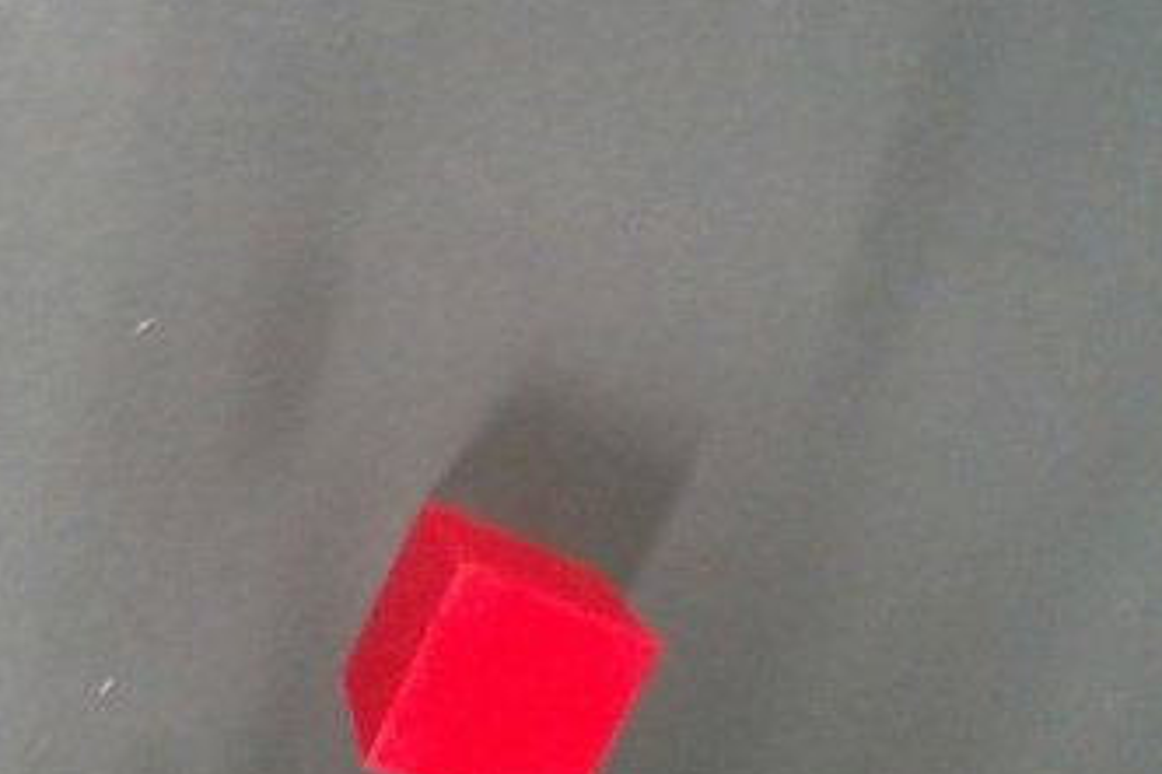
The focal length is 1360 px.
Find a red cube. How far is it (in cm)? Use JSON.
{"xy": [505, 674], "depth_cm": 20.3}
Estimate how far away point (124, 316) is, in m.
0.218
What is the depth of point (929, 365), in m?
0.242
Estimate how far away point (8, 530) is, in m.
0.224
